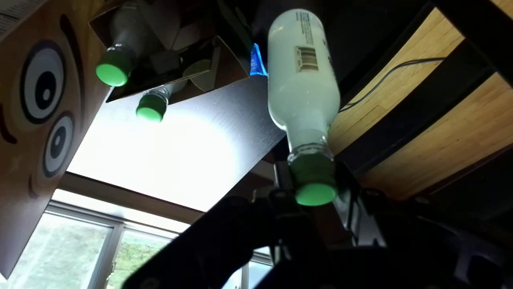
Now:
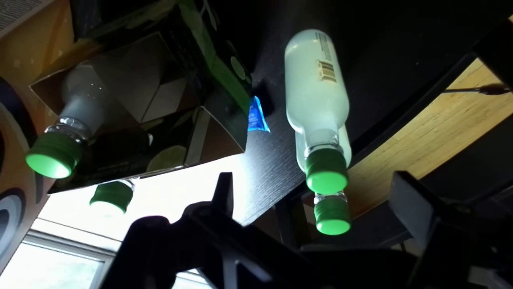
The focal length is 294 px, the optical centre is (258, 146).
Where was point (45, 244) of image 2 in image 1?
[58, 211]
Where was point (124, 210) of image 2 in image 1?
[161, 118]
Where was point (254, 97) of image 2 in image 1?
[254, 44]
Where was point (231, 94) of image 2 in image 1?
[237, 34]
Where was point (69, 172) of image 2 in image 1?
[124, 82]
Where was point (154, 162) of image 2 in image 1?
[188, 71]
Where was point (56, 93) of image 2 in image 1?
[105, 30]
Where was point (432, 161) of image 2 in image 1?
hidden
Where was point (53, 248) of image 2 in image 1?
[65, 214]
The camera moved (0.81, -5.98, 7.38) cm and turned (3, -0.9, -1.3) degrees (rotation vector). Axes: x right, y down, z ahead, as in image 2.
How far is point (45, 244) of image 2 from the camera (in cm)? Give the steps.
In image 1: (58, 211)
Lens distortion: small
With the camera's turn undone = (58, 211) rotated by (-3, 0.9, 1.3) degrees = (61, 222)
Parallax in y = 222 - 244 = -22 px
Pixels from centre = 222 - 146 = 76 px
Depth = (focal length * move down - pixels from centre * move ahead) / parallax = (294 * (-5.98) - 76 * 7.38) / (-22) = (-1758.12 - 560.88) / (-22) = -2319 / (-22) = 105.4 cm
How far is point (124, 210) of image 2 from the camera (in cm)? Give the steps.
In image 1: (161, 118)
Lens distortion: small
With the camera's turn undone = (161, 118) rotated by (-3, 0.9, 1.3) degrees = (167, 131)
Parallax in y = 131 - 210 = -79 px
Pixels from centre = 131 - 146 = -15 px
Depth = (focal length * move down - pixels from centre * move ahead) / parallax = (294 * (-5.98) - (-15) * 7.38) / (-79) = (-1758.12 - (-110.7)) / (-79) = -1647.42 / (-79) = 20.9 cm
